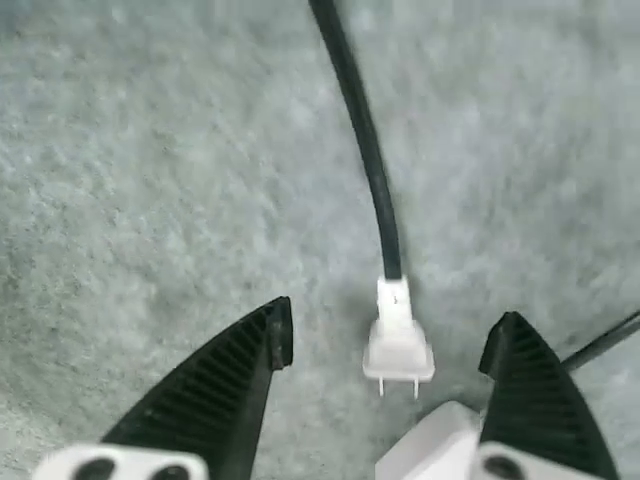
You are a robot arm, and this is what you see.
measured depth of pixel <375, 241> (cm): 14
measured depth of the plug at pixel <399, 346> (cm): 16
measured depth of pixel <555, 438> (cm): 8
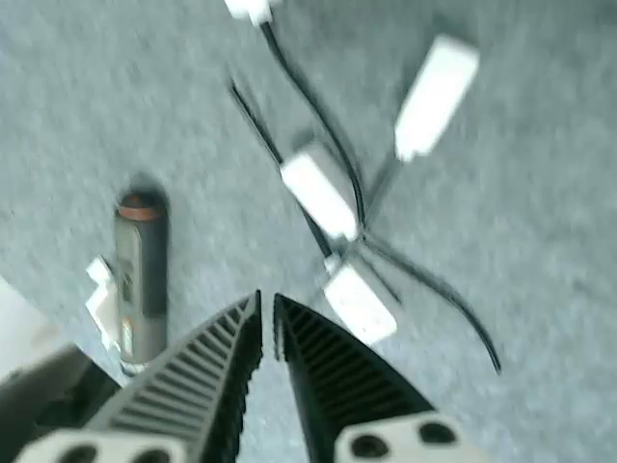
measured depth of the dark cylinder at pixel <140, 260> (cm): 32
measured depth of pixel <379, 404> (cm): 9
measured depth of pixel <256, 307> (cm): 12
